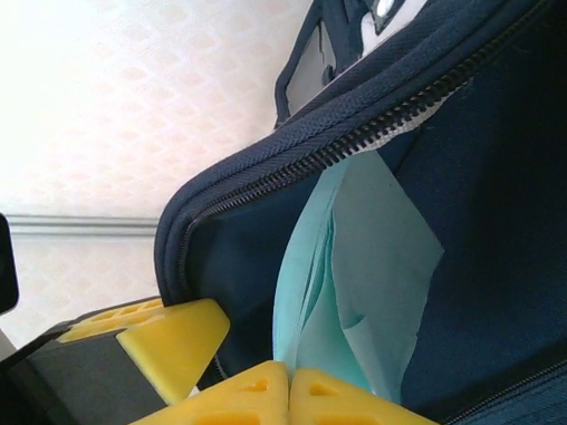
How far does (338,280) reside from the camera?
0.384 ft

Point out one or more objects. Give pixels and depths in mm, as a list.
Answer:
- teal sheet (361,250): 128 mm

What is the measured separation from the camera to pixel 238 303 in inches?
6.63

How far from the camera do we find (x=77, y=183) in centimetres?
70.9

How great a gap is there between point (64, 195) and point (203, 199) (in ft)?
2.28

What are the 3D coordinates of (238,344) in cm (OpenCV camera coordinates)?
(-1.8, 5.2, 17.4)

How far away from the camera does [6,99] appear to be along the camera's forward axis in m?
0.51

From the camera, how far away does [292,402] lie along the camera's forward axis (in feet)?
0.24

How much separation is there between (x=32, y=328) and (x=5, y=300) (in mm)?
682

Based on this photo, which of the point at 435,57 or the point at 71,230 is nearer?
the point at 435,57

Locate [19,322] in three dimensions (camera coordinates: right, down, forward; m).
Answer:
(-0.456, 0.191, 0.756)

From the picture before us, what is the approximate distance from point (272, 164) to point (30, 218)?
79.8 cm

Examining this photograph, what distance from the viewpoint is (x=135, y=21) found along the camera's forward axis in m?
0.45

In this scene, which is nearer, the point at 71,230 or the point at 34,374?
the point at 34,374

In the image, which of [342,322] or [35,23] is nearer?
[342,322]

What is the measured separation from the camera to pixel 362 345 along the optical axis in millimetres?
123

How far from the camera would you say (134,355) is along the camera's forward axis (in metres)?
0.15

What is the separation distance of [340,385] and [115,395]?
104mm
